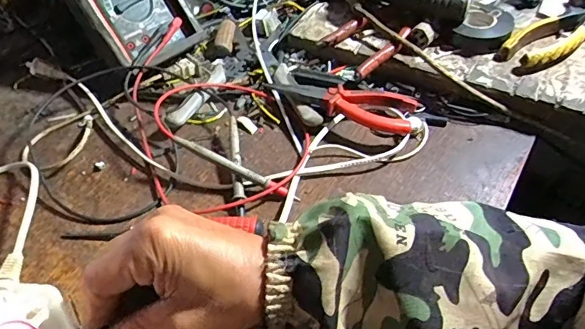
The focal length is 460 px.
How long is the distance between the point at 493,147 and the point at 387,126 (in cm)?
10.9

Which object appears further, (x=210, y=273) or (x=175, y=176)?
(x=175, y=176)

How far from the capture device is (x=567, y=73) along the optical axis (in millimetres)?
468

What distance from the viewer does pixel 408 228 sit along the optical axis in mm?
274

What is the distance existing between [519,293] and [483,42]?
0.311m

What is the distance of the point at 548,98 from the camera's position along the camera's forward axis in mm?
445

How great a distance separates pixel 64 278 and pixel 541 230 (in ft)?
1.175

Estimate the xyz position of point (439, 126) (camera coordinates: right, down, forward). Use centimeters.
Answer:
(15.1, -3.8, 47.1)

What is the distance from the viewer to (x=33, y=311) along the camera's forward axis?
0.271 metres

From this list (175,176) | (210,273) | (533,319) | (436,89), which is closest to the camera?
(210,273)

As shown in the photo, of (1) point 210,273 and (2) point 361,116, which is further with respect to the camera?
(2) point 361,116

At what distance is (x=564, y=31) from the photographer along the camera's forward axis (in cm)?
51.6

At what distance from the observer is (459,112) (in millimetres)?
478

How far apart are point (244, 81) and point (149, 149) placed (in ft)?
0.440

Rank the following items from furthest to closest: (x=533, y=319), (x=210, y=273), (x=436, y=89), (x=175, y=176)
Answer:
1. (x=436, y=89)
2. (x=175, y=176)
3. (x=533, y=319)
4. (x=210, y=273)

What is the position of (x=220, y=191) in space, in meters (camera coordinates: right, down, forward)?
(-0.066, 0.025, 0.423)

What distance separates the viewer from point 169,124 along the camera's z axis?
46.1 cm

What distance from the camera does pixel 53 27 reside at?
56.0 cm

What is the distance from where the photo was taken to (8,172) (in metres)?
0.448

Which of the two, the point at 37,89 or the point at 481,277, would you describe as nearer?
the point at 481,277

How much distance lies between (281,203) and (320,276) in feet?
0.525

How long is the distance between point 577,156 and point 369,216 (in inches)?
11.99

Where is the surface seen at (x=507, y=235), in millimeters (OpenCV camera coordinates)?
(141, 47, 300)
